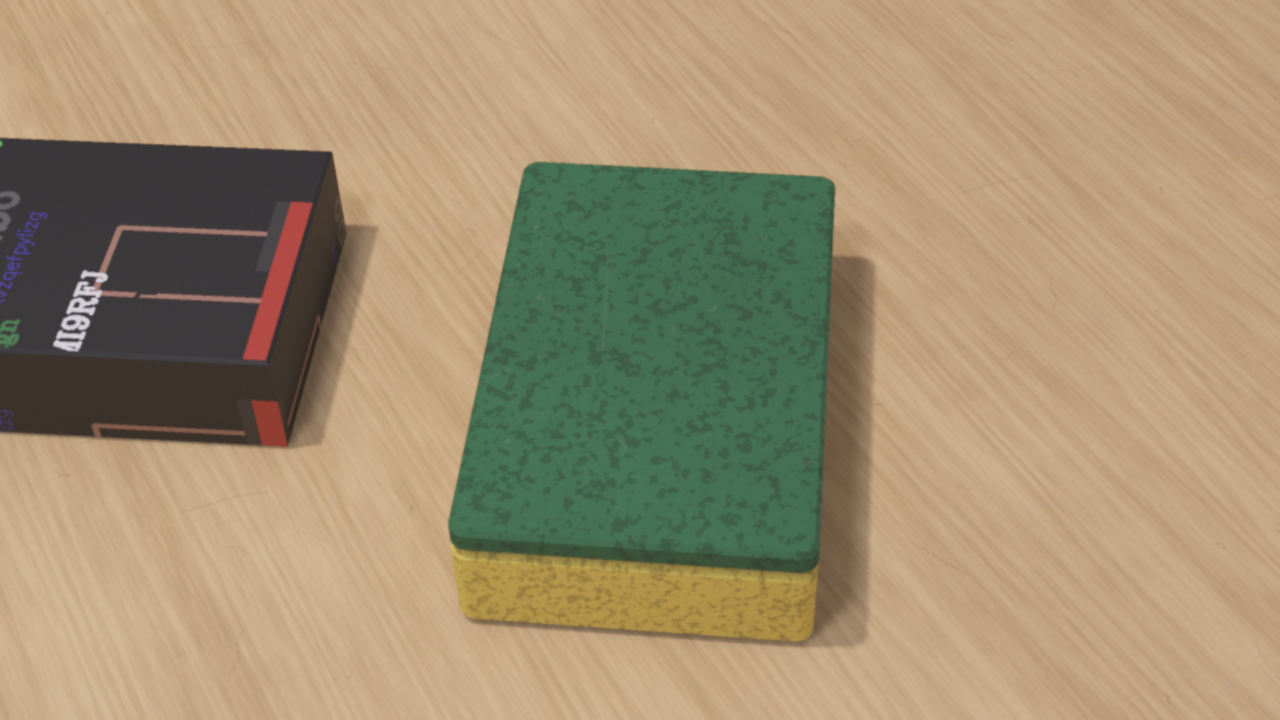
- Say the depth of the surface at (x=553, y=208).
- around 42.1 cm
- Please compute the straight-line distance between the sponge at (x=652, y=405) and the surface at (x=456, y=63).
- around 15.9 cm
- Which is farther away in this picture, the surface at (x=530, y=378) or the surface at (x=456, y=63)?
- the surface at (x=456, y=63)
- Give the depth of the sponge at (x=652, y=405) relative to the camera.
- around 38.1 cm
